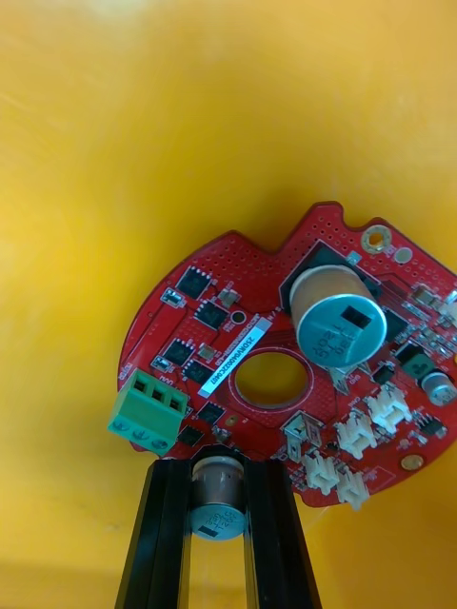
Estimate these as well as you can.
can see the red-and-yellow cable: NO
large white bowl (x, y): No large white bowl in this image
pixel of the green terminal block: [148, 409]
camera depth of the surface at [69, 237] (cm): 8.0
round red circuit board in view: YES
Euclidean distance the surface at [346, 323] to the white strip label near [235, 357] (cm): 3.4
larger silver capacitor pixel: [333, 320]
